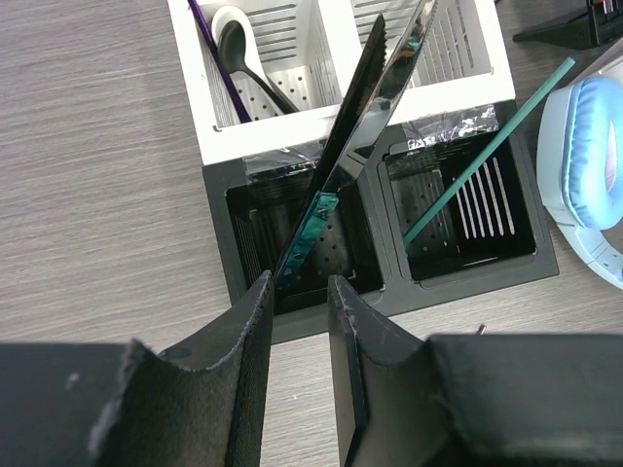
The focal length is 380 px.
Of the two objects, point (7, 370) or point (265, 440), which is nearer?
point (7, 370)

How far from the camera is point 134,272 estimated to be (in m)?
0.34

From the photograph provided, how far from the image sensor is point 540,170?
0.997 feet

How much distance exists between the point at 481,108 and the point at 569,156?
4.51 inches

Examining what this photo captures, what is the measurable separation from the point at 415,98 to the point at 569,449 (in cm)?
21.7

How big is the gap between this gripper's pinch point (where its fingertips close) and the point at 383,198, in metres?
0.09

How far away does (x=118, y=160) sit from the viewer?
34.1 cm

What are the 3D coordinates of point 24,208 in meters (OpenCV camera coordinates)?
(-0.256, -0.024, 0.336)

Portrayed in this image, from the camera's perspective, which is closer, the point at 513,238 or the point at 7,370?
the point at 7,370

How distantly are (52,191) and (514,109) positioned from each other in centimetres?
37.1

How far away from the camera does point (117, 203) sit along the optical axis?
339mm

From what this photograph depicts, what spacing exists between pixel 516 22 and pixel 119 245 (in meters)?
0.42

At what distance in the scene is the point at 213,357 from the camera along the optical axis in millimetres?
73

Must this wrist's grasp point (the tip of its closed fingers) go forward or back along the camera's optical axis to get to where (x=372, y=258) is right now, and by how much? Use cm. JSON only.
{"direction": "forward", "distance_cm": 7.8}

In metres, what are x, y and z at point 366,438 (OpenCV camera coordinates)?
(0.010, 0.037, 0.068)

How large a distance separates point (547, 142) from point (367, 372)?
311 mm

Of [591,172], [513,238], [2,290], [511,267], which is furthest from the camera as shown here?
[2,290]

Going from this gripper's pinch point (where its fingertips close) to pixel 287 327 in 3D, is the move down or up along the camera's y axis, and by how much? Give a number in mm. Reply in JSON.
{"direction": "down", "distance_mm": 33}

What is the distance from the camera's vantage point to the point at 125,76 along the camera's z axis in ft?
1.13

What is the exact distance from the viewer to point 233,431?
6.4cm

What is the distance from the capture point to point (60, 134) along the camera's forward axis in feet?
1.12

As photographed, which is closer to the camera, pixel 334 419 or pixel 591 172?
pixel 591 172

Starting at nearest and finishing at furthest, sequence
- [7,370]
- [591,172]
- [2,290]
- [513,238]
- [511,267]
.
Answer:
[7,370] → [511,267] → [513,238] → [591,172] → [2,290]

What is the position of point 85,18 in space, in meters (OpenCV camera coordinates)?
(-0.208, -0.198, 0.345)

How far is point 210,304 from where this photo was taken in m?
0.34

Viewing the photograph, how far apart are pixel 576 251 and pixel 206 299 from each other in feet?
1.07

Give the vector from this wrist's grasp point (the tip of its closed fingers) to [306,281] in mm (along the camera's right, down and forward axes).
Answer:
(-2, 20, 171)
